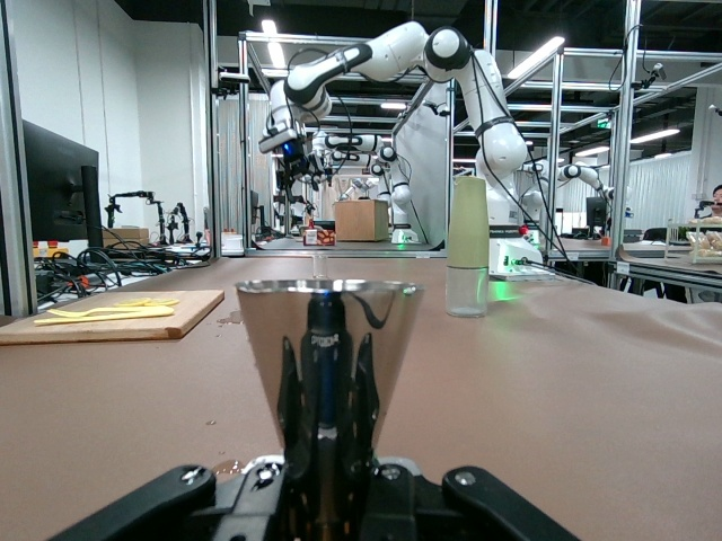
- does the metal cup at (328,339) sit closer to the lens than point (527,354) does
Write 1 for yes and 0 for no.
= 1
